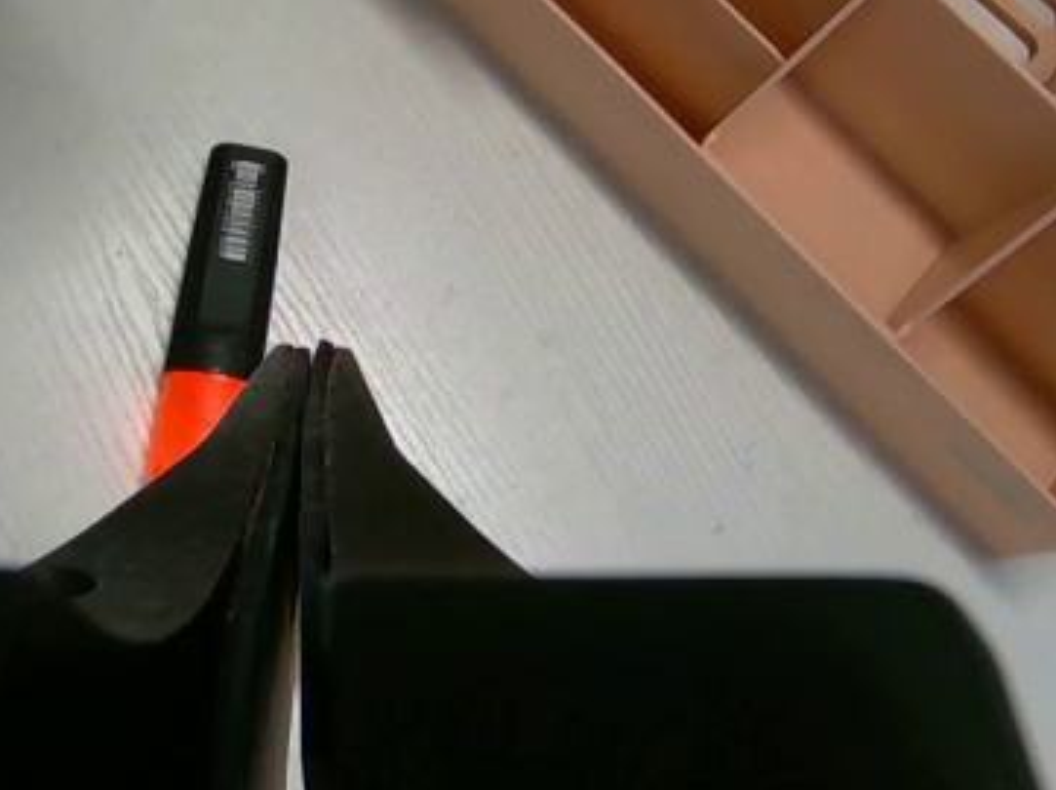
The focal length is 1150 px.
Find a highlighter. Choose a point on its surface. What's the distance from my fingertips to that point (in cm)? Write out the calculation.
Where the fingertips would meet: at (312, 376), depth ≈ 14.9 cm
Highlighter: at (220, 326), depth ≈ 32.2 cm
Ahead = object depth - fingertip depth = 32.2 - 14.9 = 17.3 cm
Right of the fingertips ≈ -3.3 cm
Down from the fingertips ≈ 0.5 cm
Straight-line distance = sqrt(ahead^2 + right^2 + down^2) = sqrt(17.3^2 + (-3.3)^2 + 0.5^2) = 17.6 cm
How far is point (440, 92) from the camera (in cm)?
38.0
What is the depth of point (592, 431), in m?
0.35
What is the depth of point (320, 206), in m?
0.36
